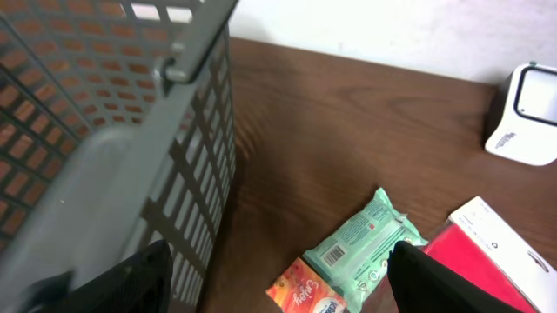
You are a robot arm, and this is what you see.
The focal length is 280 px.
Prompt: How big is the gap between the gripper tips and the orange packet at (304, 294)?
(1) 11.1 centimetres
(2) 24.2 centimetres
(3) 5.1 centimetres
Response: 2

